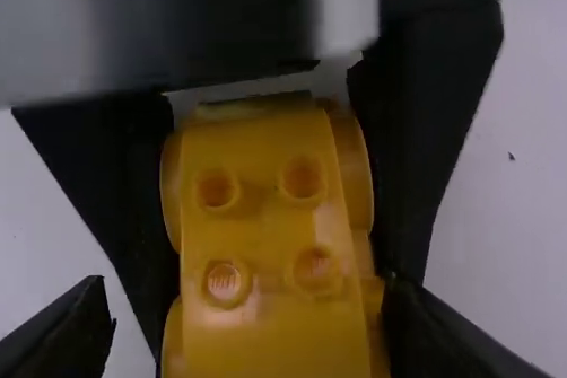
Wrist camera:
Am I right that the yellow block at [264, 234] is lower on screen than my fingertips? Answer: No.
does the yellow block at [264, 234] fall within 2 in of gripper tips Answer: Yes.
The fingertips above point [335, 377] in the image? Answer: Yes.
